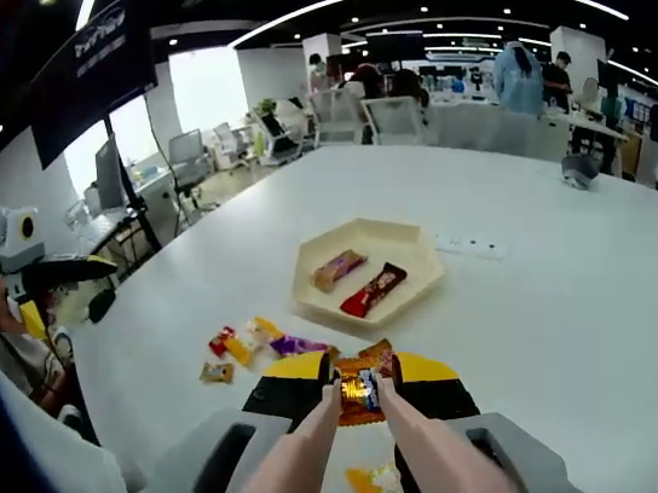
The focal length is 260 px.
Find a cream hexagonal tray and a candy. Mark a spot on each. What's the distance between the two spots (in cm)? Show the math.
Cream hexagonal tray: pixel (402, 244), depth ~ 40.8 cm
Candy: pixel (348, 261), depth ~ 36.6 cm
Offset across the image ~ 8.6 cm
Depth offset = 40.8 - 36.6 = 4.2 cm
Straight-line distance = sqrt(offset across the image**2 + depth offset**2) = sqrt(8.6**2 + 4.2**2) = 9.6 cm
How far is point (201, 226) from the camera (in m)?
0.597
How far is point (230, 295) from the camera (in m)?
0.362
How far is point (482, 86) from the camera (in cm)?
487.4
